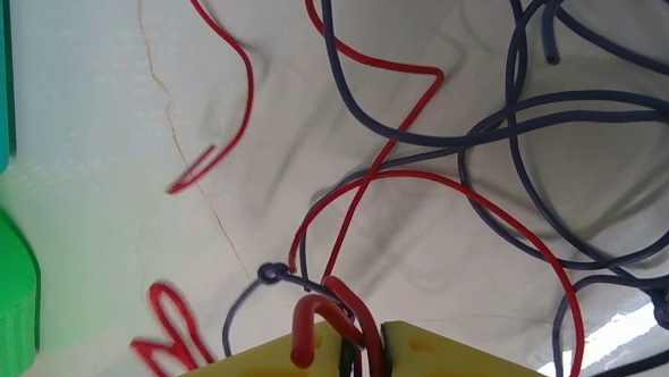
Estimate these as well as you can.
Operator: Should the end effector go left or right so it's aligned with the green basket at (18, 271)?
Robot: Left.
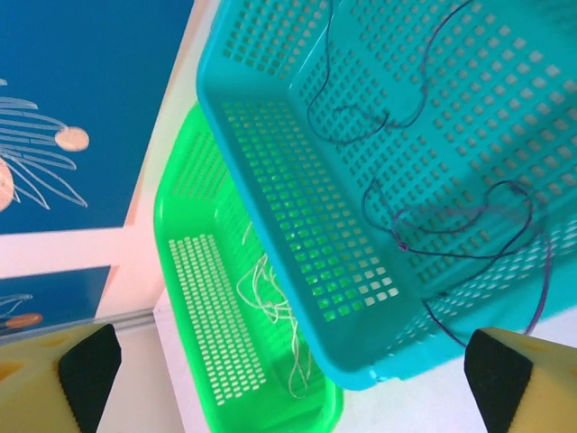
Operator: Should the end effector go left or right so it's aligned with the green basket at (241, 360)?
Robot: Left.
